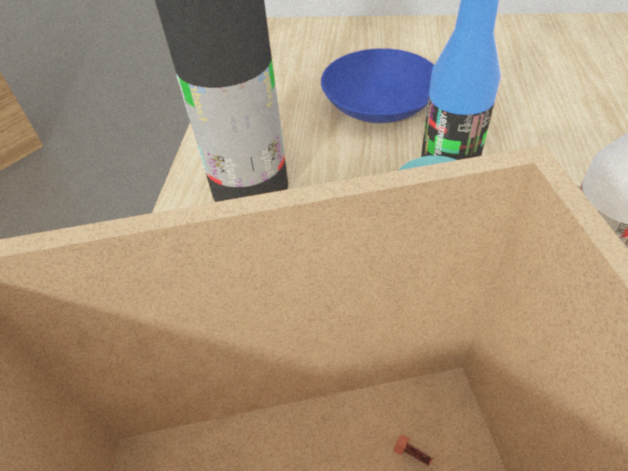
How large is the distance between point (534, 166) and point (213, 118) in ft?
0.966

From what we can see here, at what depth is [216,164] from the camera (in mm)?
496

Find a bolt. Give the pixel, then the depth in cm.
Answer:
(411,450), 36.0 cm

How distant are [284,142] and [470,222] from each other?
38.5cm

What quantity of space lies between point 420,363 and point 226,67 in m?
0.285

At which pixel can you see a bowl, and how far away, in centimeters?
[378,84], 68.4 centimeters

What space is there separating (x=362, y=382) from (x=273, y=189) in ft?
0.755

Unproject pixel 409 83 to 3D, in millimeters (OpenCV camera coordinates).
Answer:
(127, -203, 670)

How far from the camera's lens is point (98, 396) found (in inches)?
13.12

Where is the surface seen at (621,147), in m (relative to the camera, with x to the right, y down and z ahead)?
(0.208, -0.059, 0.339)

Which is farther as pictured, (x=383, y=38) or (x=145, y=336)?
(x=383, y=38)

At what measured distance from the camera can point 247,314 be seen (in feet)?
0.971

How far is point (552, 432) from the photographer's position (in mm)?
278

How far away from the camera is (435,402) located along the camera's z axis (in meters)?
0.391

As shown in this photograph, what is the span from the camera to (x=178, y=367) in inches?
12.83

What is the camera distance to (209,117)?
0.451 metres

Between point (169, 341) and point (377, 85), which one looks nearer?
point (169, 341)

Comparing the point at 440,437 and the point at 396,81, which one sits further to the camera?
the point at 396,81

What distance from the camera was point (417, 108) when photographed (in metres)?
0.588
